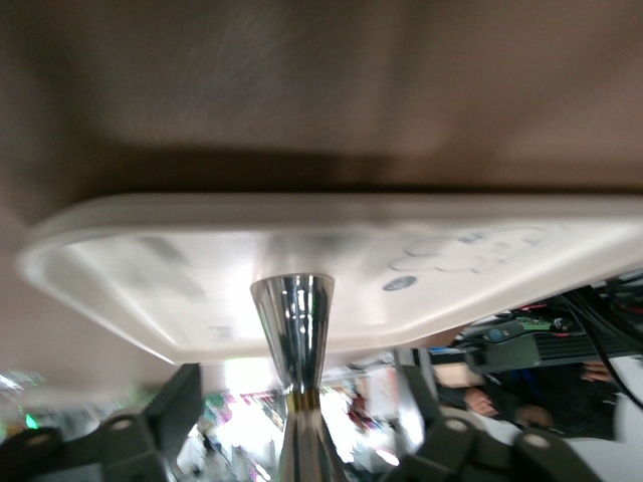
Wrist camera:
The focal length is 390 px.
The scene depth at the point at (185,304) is 191mm.
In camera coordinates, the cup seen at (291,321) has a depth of 168mm.
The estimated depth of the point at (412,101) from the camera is 82mm.
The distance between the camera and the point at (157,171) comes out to 95mm.
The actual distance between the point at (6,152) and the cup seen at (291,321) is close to 114mm.
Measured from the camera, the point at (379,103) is 82mm away.
